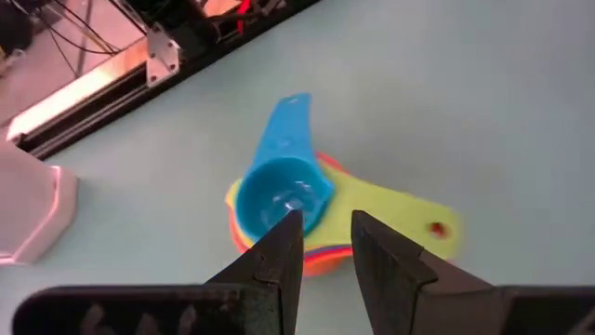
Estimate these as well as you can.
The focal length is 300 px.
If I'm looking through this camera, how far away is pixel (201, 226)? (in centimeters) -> 28.1 cm.
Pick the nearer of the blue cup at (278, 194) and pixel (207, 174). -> The blue cup at (278, 194).
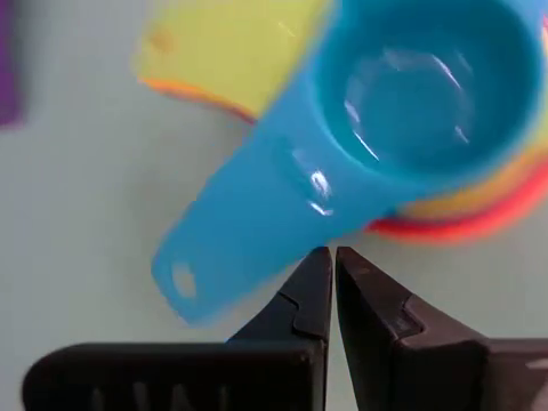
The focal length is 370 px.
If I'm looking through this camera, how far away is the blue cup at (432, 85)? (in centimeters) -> 10.9 cm.
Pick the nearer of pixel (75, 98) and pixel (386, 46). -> Pixel (386, 46).
